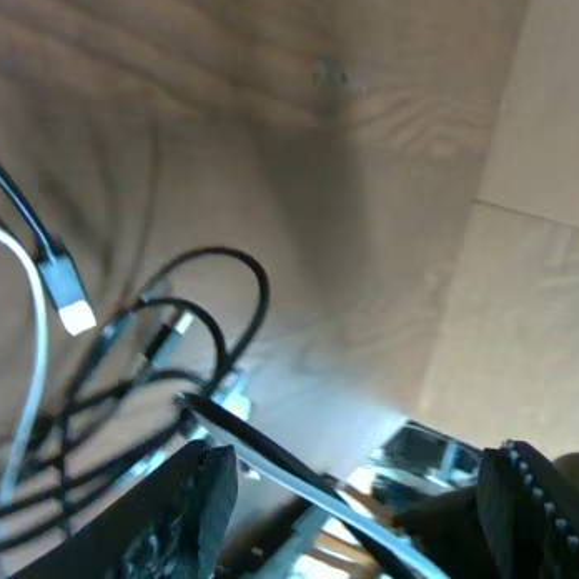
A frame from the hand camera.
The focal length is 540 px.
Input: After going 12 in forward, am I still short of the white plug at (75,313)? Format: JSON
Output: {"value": false}
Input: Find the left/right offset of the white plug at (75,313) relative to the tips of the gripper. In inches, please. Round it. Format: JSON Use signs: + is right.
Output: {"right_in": -5}
